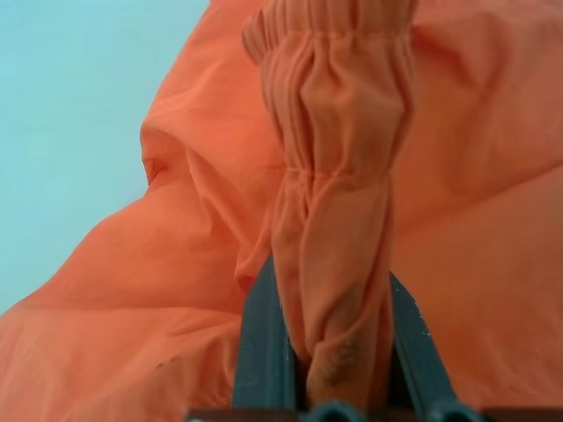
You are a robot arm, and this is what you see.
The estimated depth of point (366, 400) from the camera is 6.2cm.
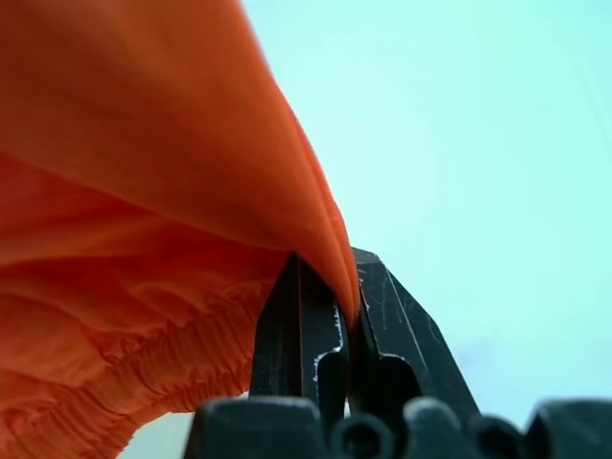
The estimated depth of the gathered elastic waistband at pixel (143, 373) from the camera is 11.1cm.
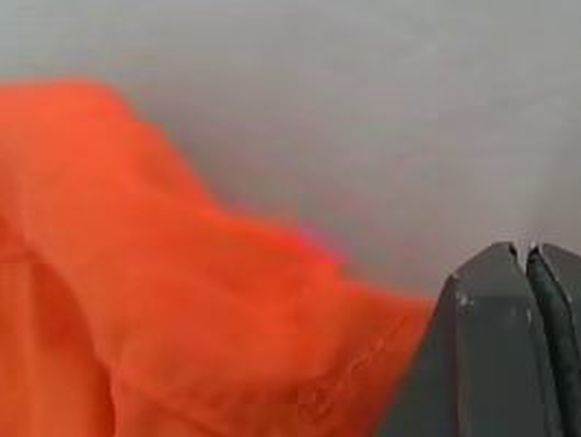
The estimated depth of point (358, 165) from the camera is 13.7cm.
